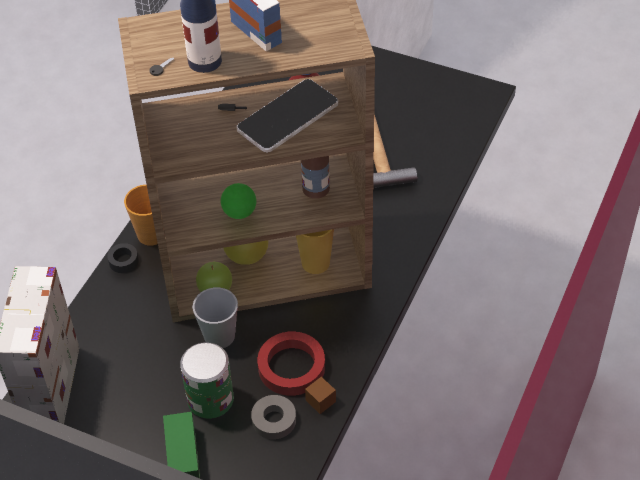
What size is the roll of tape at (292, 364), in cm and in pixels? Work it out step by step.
True size ≈ 10.6 cm
Edges: (258, 364), (324, 364)
Size in the image = 324 - 258 = 66 px
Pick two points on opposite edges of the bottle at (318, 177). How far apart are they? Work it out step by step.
True size ≈ 4.3 cm
Edges: (302, 178), (329, 177)
Size in the image = √((329 - 302)² + (178 - 177)²) = 27 px
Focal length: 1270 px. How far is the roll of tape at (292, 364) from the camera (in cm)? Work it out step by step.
Distance = focal length × true size / size in the image = 1270 × 10.6 / 66 = 204.0 cm
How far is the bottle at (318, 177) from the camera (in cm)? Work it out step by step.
Distance = focal length × true size / size in the image = 1270 × 4.3 / 27 = 202.3 cm
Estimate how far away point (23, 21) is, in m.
3.930
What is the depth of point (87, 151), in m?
3.565
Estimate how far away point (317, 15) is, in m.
1.808
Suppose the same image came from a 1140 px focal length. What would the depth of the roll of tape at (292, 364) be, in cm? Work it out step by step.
Distance = focal length × true size / size in the image = 1140 × 10.6 / 66 = 183.1 cm
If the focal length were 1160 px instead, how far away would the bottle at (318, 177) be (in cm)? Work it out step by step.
Distance = focal length × true size / size in the image = 1160 × 4.3 / 27 = 184.7 cm
